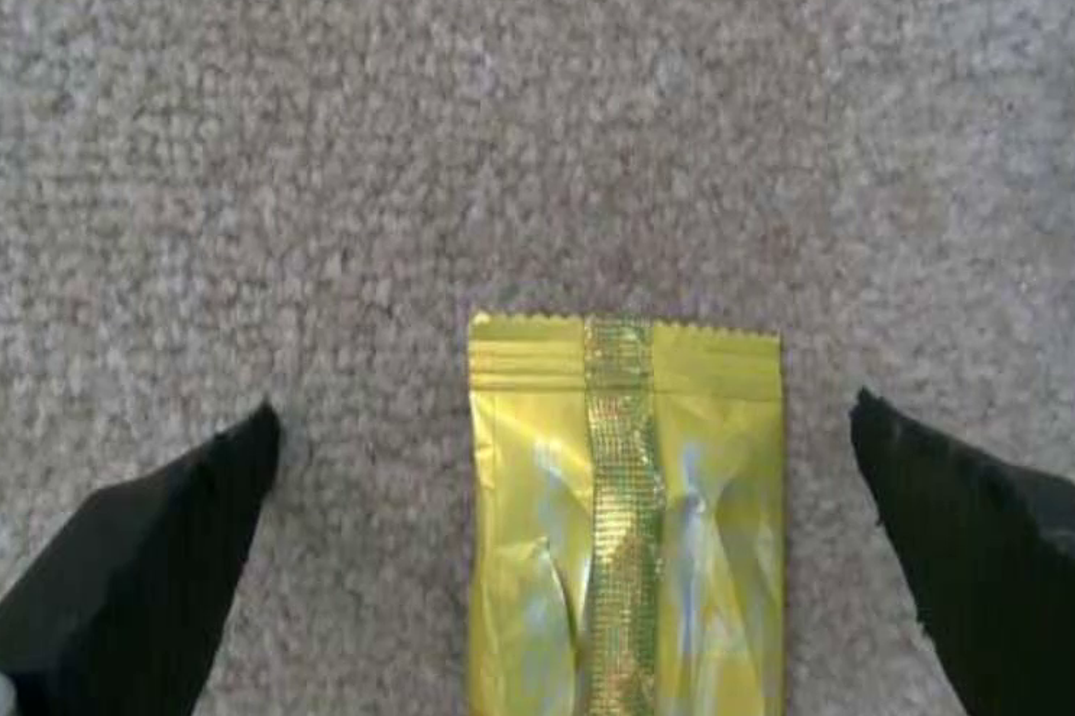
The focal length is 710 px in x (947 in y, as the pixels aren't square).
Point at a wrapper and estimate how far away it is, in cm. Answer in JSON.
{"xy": [628, 580], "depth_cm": 12.4}
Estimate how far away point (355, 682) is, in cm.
13.1
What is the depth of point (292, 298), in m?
0.13
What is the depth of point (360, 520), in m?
0.13
